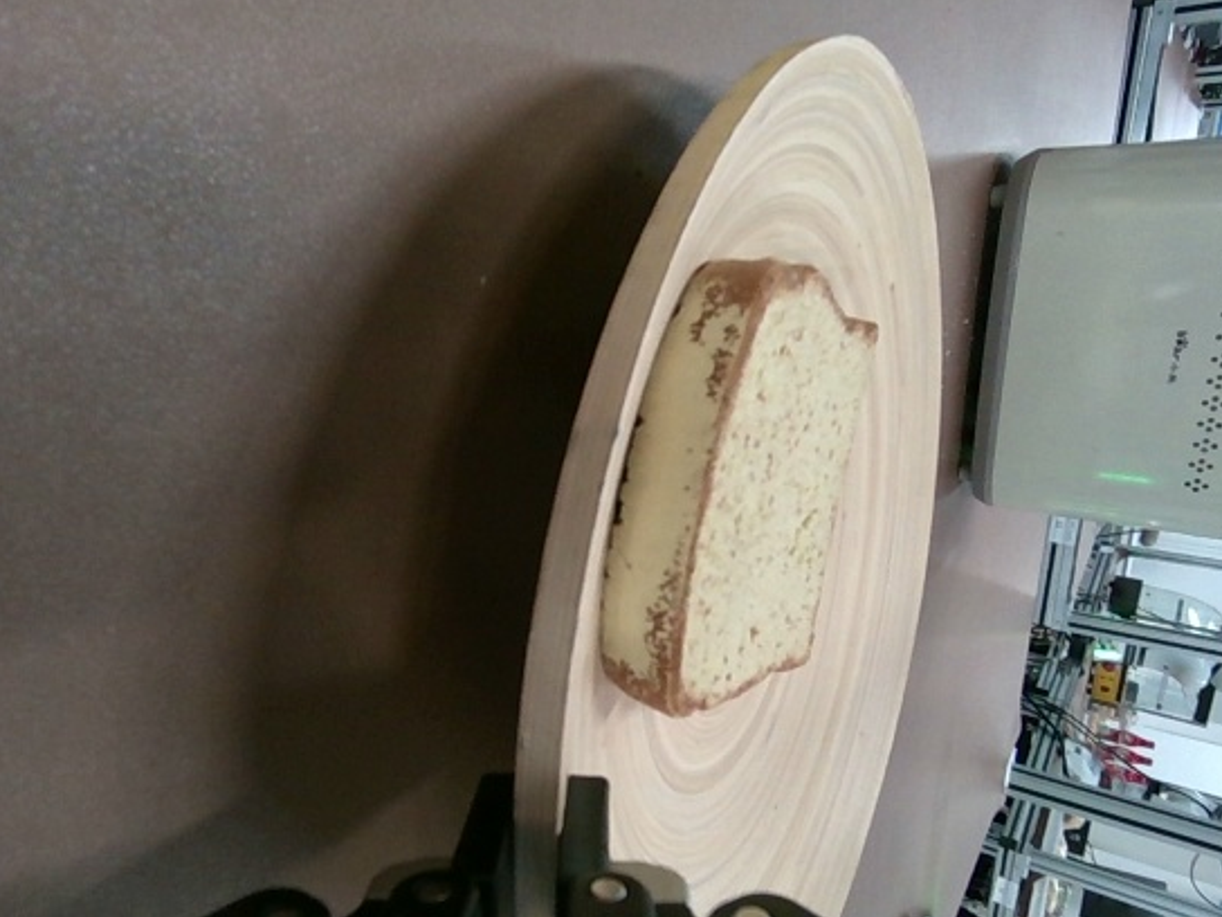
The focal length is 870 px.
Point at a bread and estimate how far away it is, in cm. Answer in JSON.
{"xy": [740, 448], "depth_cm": 17.2}
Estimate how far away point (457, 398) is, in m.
0.177
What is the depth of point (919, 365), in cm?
32.0
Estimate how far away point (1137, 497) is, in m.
0.578
